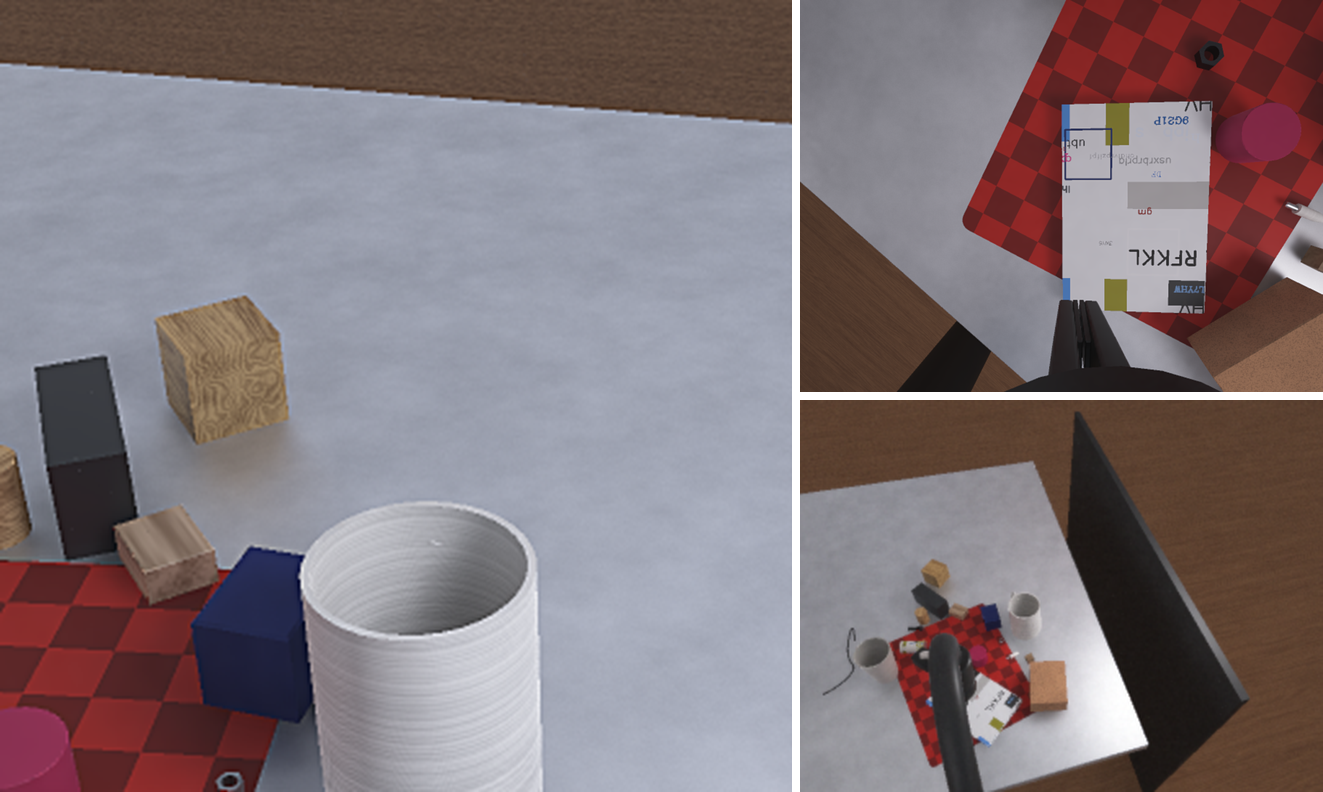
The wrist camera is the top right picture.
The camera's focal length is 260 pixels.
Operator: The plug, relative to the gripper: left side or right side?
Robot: Right.
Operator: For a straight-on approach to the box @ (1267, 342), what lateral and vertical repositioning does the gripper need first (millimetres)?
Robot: Right: 153 millimeters / down: 63 millimeters.
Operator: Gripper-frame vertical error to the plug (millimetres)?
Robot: Up: 35 millimeters.
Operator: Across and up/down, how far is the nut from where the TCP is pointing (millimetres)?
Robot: Right: 126 millimeters / up: 179 millimeters.
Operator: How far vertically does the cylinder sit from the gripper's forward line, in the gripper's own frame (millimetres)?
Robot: Up: 99 millimeters.
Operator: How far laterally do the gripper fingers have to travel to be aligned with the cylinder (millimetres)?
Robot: Right: 145 millimeters.
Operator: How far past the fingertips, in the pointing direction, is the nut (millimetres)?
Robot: 116 millimeters.
